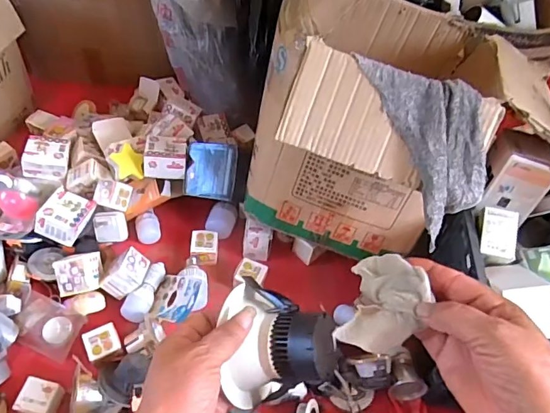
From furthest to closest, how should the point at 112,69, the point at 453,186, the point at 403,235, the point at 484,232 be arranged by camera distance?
the point at 112,69 → the point at 403,235 → the point at 484,232 → the point at 453,186

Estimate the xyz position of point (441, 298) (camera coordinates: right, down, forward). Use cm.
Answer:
(12.5, 6.9, 34.9)

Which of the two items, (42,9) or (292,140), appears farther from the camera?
(42,9)

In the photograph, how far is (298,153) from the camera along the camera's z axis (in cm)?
76.7

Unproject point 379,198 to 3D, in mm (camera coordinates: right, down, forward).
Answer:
(174, -14, 775)

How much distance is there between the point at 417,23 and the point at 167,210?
28.03 inches

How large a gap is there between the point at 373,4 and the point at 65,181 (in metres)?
0.78

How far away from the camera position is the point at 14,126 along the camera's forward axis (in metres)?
1.11

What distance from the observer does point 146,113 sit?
1170 millimetres

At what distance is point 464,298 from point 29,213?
32.83 inches

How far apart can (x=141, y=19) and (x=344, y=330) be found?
1116 mm

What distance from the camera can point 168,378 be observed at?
0.962ft

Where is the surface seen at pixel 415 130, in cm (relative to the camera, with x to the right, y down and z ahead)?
(19.7, -10.6, 64.9)

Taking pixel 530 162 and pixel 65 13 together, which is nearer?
pixel 530 162

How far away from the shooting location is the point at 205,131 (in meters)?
1.14

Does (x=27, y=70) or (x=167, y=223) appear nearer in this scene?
(x=167, y=223)

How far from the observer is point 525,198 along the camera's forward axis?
752mm

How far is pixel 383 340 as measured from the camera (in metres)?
0.33

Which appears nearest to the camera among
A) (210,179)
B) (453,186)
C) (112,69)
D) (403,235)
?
(453,186)

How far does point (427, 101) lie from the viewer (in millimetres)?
648

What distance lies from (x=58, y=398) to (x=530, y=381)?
28.71 inches

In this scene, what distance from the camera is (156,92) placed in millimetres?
1190

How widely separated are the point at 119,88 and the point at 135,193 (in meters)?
0.50
